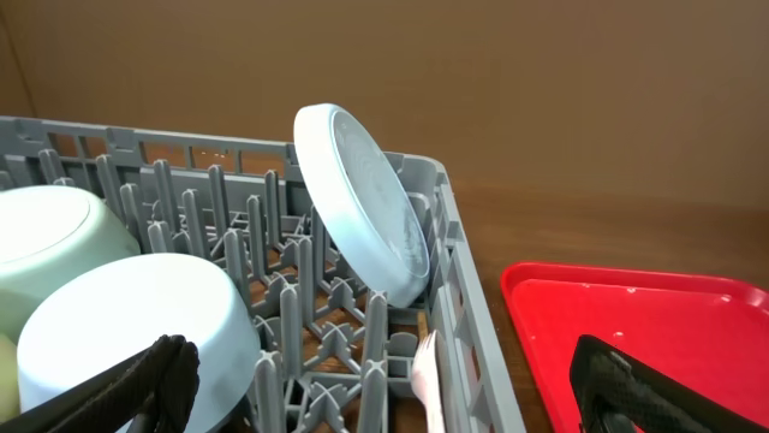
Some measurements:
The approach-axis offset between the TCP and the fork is 10.5 cm.
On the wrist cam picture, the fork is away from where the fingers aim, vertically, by 13.3 cm down.
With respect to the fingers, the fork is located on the right.
